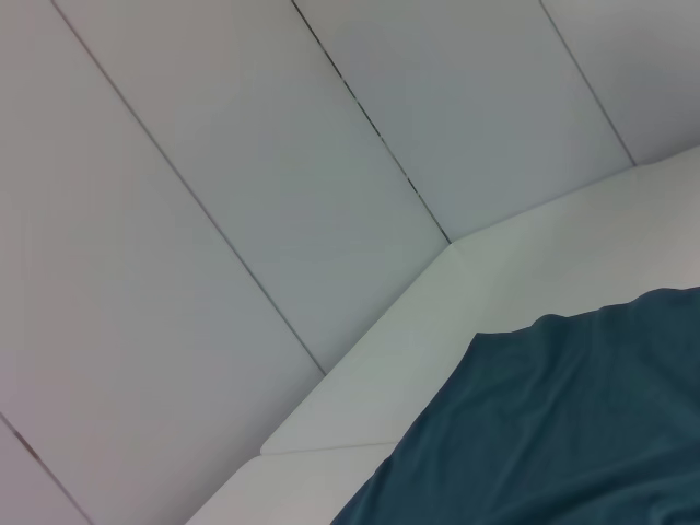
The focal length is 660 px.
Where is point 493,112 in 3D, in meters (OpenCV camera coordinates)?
(0.224, -0.252, 1.083)

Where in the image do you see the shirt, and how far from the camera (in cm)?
(570, 436), 50.3 cm

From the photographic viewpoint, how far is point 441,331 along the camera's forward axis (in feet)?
2.948

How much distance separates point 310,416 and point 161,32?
628mm

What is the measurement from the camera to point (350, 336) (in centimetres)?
116.1

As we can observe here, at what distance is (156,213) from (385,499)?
59.9cm

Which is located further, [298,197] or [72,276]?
[298,197]

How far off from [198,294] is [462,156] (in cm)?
51.4

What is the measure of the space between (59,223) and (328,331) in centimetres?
45.5

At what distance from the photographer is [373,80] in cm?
118.2

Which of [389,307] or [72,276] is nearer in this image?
[72,276]

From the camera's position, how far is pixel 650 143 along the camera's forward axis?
38.03 inches

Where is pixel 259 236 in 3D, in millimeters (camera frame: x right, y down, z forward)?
(-160, -49, 1096)

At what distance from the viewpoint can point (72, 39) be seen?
0.959m

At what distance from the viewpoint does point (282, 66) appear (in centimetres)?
114.5

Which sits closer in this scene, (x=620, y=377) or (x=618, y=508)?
(x=618, y=508)

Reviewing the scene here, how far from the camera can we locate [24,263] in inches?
35.52

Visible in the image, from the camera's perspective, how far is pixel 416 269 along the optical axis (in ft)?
4.128
